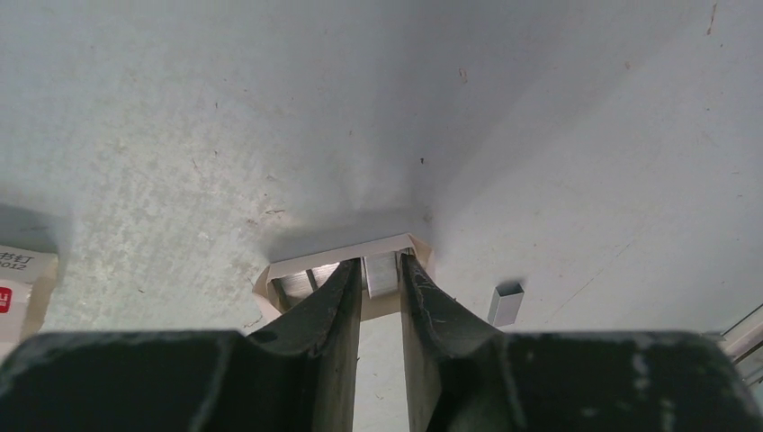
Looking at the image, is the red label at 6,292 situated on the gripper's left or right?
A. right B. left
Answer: B. left
